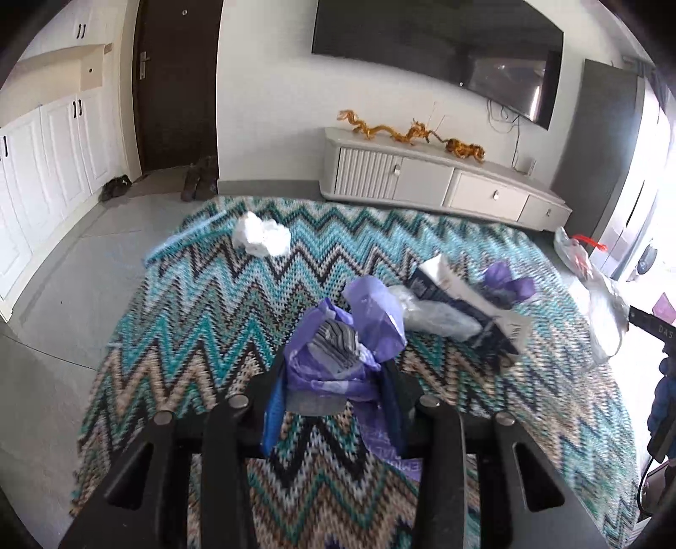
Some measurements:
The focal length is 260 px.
Please report the distance between the lens and the white paper wad. I need it in cm. No need to be exact. Number only.
Answer:
25
Does the white paper wad measure wider than 4 centimeters across?
Answer:
Yes
Estimate the true distance between the white paper wad at (262, 239) and the crumpled purple plastic bag at (372, 313). I need it in cm. No need to be exact. Number only.
Answer:
18
